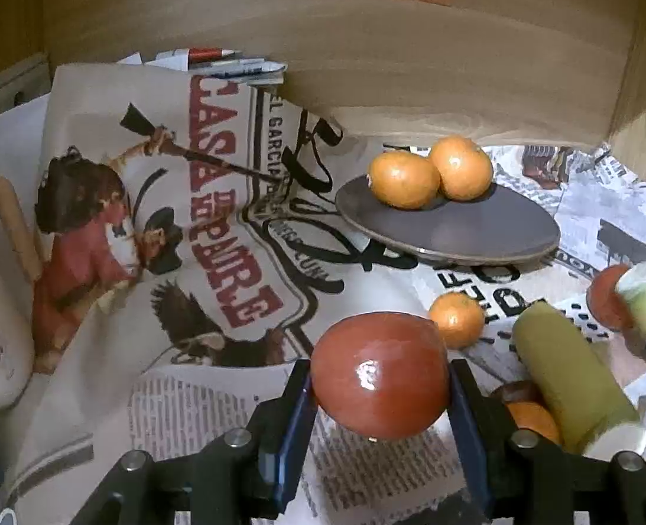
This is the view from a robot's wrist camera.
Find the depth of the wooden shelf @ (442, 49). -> 350 millimetres
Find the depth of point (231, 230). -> 296 millimetres
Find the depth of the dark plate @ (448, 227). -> 299 millimetres
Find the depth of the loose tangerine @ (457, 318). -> 192 millimetres
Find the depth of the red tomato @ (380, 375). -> 91 millimetres
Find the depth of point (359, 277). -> 250 millimetres
